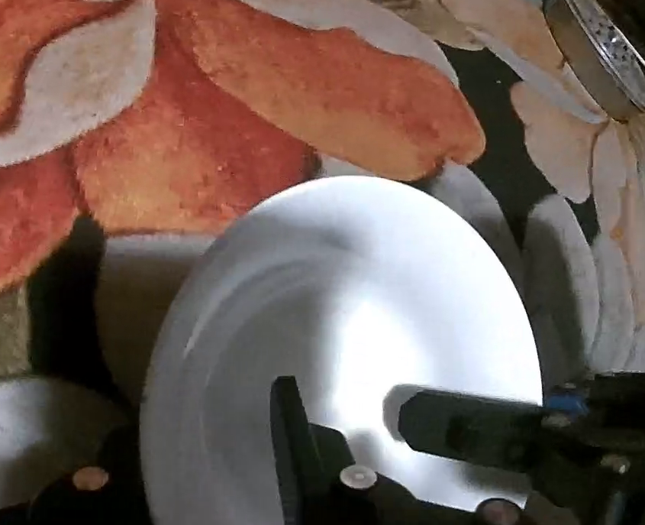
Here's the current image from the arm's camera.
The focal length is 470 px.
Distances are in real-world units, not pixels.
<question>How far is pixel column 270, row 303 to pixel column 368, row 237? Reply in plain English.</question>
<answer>The vector from pixel column 270, row 303 to pixel column 368, row 237 has a length of 3.3 centimetres.</answer>
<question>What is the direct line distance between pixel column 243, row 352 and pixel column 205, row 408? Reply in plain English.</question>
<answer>Measured point to point, pixel column 243, row 352 and pixel column 205, row 408 are 1.9 centimetres apart.</answer>
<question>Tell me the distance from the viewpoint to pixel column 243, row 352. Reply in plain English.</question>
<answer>The z-distance from the camera to pixel column 243, row 352 is 13.1 centimetres.</answer>
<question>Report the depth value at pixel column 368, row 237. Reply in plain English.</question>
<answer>Pixel column 368, row 237 is at a depth of 12.8 centimetres.</answer>
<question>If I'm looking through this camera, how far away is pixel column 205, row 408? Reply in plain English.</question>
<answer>From where the picture was taken, pixel column 205, row 408 is about 12.4 centimetres away.</answer>
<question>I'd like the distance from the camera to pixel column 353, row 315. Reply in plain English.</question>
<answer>The distance from the camera to pixel column 353, row 315 comes out to 14.3 centimetres.</answer>
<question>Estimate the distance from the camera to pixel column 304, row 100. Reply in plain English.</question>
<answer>By my estimate, pixel column 304, row 100 is 18.0 centimetres from the camera.</answer>
